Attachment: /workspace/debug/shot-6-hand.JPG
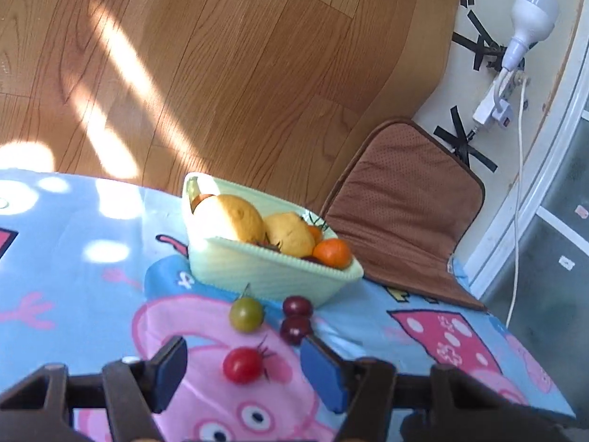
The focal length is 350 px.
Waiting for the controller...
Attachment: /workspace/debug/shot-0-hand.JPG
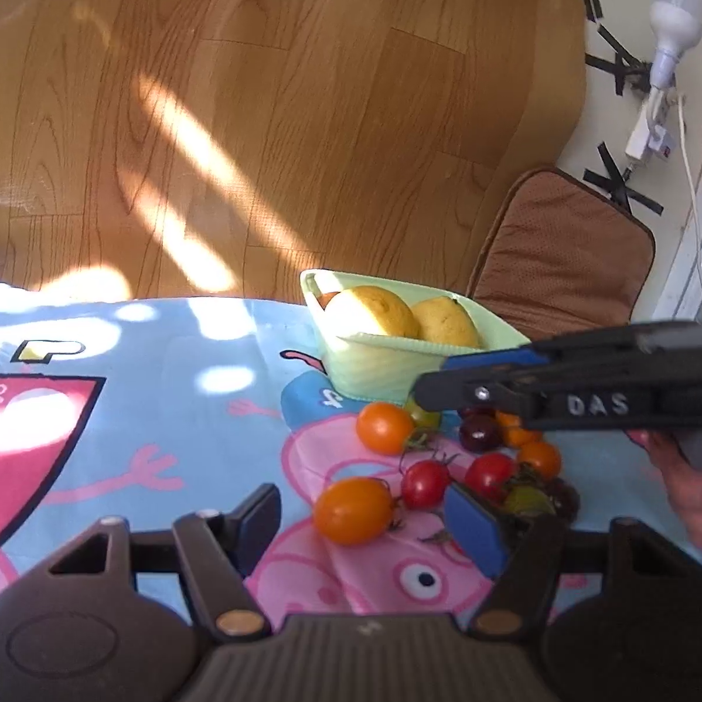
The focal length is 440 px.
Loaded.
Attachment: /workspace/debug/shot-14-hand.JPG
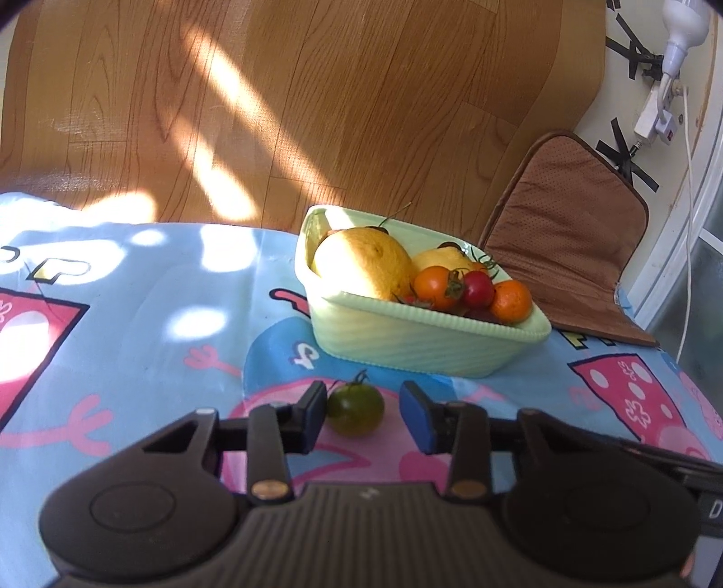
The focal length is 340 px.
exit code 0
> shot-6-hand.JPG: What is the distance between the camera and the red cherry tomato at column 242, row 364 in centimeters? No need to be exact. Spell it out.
Twenty-one centimetres.
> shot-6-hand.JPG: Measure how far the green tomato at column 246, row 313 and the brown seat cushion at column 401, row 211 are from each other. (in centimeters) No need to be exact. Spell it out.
Forty-five centimetres.
